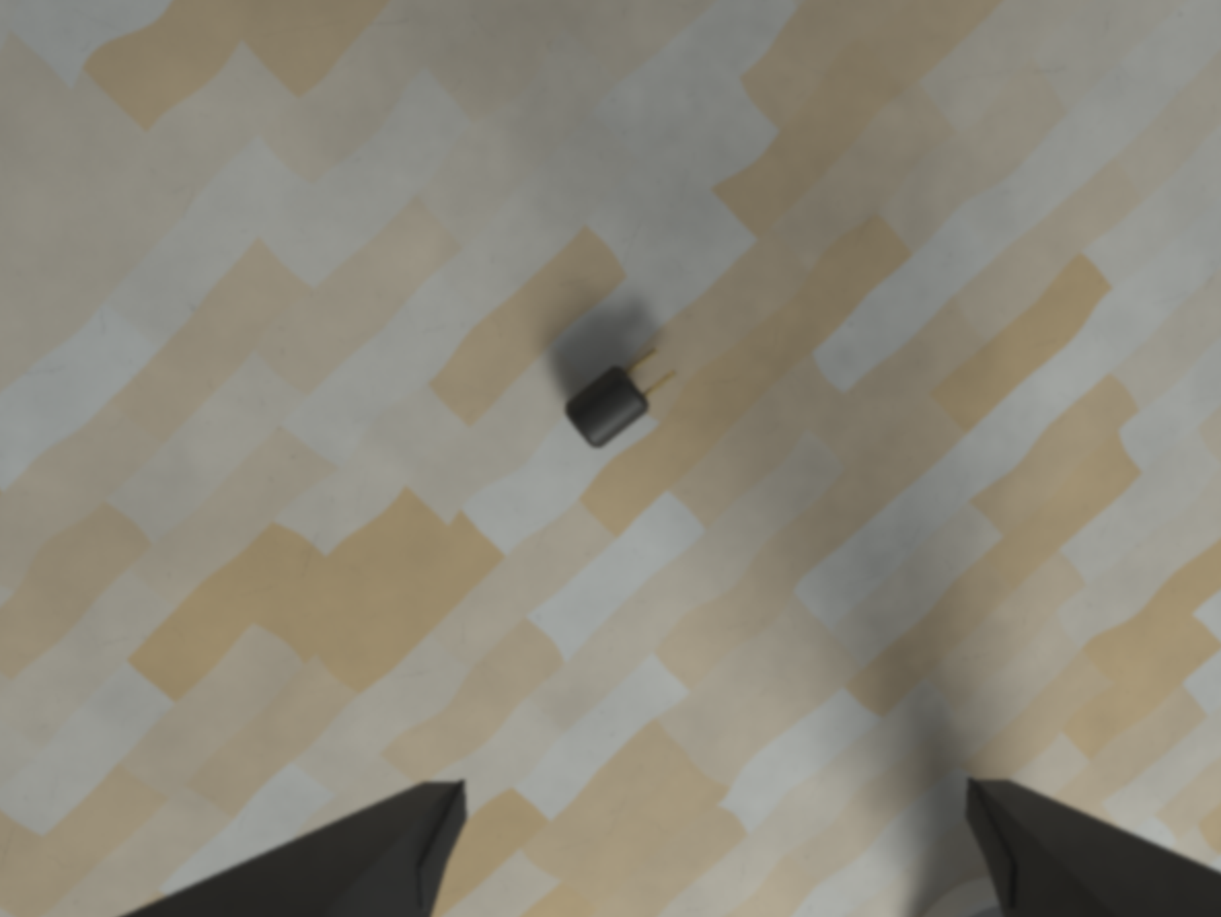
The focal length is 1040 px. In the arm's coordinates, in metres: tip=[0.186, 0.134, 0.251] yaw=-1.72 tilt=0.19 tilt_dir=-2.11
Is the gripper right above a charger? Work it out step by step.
Charger: pixel (611, 404)
Going straight down, the gripper lands at: (594, 413)
Error right in the image ≈ 0.007 m
Error up in the image ≈ 0.004 m
Image right, in the arm's axes = (cos(yaw), sin(yaw)) = (cos(-1.72), sin(-1.72)) = (-0.149, -0.989)
Image up, in the arm's axes = (-sin(yaw), cos(yaw)) = (0.989, -0.149)
Move = error right * image right + error up * image up = 0.007 * (-0.149, -0.989) + 0.004 * (0.989, -0.149) = (0.003, -0.008) m
Target = tip + move = (0.186, 0.134) + (0.003, -0.008) = (0.189, 0.126) m
Length of the move = sqrt(0.003^2 + (-0.008)^2) = 0.009 m
Lined up (within 0.02 m)? 0.009 < 0.02, so yes
